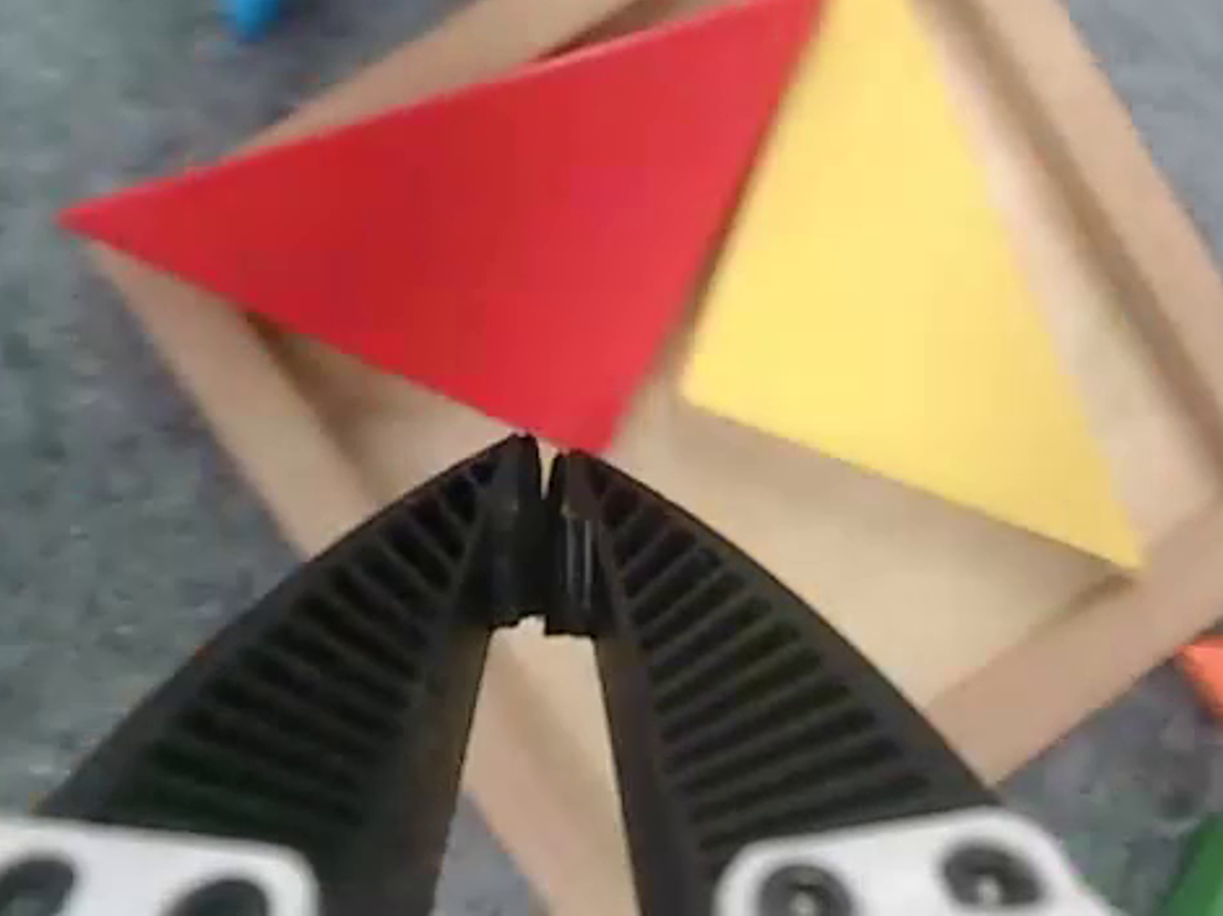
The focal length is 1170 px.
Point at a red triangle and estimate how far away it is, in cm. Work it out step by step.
Location: (498, 240)
Opposite edges: (442, 100), (545, 436)
Size in pixels = √((545 - 442)² + (436 - 100)²) = 351 px
Physical size ≈ 4.4 cm
Distance = focal length × physical size / size in pixels = 1170 × 4.4 / 351 = 14.7 cm
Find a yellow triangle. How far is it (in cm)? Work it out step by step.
Location: (875, 331)
Opposite edges: (688, 362), (1002, 229)
Size in pixels = √((1002 - 688)² + (362 - 229)²) = 341 px
Physical size ≈ 4.6 cm
Distance = focal length × physical size / size in pixels = 1170 × 4.6 / 341 = 15.8 cm
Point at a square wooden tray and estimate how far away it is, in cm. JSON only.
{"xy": [1008, 631], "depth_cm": 16.5}
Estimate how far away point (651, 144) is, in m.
0.145
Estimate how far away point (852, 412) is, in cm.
15.3
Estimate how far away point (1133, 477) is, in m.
0.167
